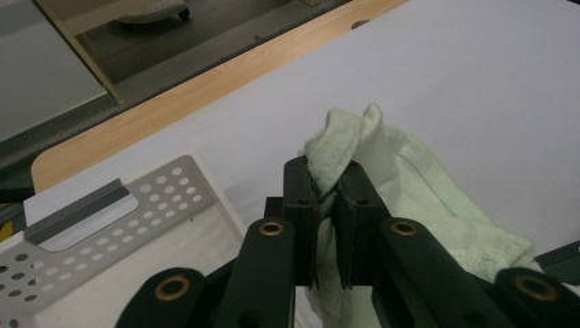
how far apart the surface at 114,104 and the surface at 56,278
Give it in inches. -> Straight line: 50.5 in.
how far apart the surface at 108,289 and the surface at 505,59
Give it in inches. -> Straight line: 21.5 in.
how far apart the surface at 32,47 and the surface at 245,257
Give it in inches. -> Straight line: 55.1 in.
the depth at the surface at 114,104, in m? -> 1.336 m, roughly.
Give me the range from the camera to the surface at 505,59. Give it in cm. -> I'd estimate 40.2 cm.
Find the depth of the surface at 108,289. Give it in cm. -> That's 27.6 cm.
